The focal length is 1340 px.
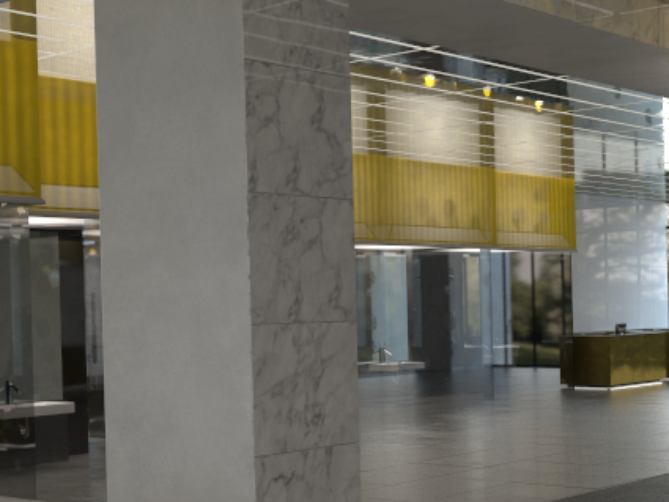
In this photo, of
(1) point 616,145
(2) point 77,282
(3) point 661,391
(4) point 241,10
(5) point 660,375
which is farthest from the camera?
(5) point 660,375

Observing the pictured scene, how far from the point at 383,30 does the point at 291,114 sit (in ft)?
13.4

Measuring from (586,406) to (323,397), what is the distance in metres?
22.7

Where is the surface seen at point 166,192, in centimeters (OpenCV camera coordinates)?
(-135, -46, 1068)

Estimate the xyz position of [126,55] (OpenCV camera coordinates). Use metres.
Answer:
(-1.70, -1.60, 10.96)

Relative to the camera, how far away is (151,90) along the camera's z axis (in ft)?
35.4

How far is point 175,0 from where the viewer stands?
1064cm

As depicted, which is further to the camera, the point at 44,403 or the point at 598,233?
the point at 598,233

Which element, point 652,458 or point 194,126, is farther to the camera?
point 652,458

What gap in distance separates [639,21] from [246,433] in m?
7.98

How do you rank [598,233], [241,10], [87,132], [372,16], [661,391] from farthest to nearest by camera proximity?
[598,233]
[661,391]
[87,132]
[372,16]
[241,10]

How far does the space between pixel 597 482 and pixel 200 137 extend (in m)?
10.4

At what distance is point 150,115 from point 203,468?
285cm

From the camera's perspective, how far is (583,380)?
39665 mm

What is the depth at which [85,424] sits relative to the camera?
23131 mm

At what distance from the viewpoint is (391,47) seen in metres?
18.3

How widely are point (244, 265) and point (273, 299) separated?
385 mm

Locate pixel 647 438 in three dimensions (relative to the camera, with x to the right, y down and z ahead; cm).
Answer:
(549, 338, 2501)

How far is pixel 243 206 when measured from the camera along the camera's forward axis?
1020 centimetres

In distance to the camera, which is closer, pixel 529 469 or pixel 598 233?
pixel 529 469

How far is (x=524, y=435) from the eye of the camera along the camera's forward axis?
2579cm

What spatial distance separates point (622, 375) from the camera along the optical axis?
39.8 metres

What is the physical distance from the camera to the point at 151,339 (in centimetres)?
1074
